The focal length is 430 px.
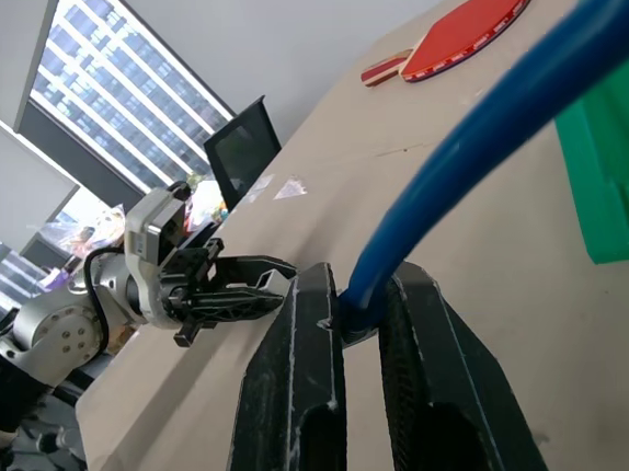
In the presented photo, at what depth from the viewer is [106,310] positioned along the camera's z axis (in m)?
0.36

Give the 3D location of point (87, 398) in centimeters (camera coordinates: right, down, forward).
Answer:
(-28.5, 20.4, 54.0)

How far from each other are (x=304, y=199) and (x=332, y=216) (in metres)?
0.09

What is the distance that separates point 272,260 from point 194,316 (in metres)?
0.07

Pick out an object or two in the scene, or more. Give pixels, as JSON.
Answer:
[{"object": "cable", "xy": [481, 150]}]

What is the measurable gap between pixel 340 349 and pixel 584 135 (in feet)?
0.39

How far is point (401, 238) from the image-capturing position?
64 millimetres

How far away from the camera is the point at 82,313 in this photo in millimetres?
346

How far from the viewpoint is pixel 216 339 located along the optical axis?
393 mm

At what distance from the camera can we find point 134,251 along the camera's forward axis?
0.31m

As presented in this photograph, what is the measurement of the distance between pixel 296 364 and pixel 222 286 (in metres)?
0.29

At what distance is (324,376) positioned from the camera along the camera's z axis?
0.06 meters

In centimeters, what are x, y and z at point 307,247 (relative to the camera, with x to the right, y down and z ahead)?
(-0.6, 1.0, 39.0)

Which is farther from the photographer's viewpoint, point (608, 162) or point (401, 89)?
point (401, 89)

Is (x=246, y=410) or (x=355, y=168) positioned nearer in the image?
(x=246, y=410)

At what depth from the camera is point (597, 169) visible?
0.14 metres

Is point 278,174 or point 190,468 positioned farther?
point 278,174

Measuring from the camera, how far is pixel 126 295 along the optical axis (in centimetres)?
34.7
